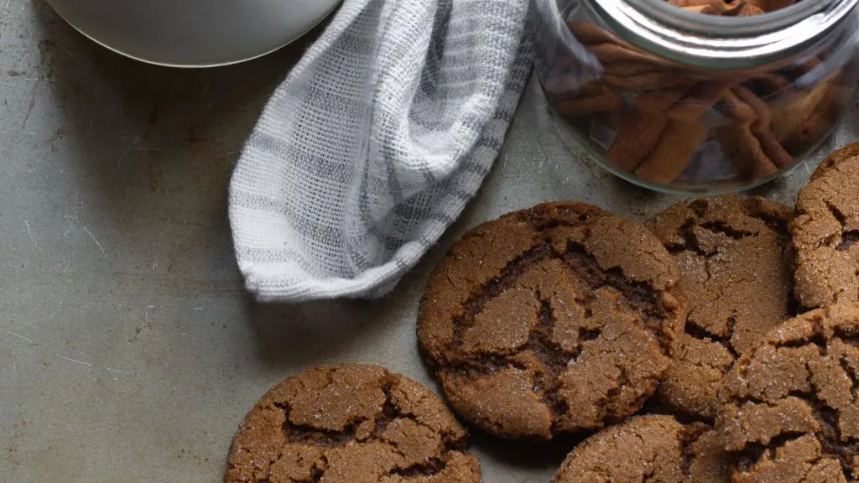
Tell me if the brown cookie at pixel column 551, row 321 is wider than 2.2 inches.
Yes.
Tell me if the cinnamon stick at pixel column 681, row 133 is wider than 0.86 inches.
No.
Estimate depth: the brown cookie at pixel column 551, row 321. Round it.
18 inches.
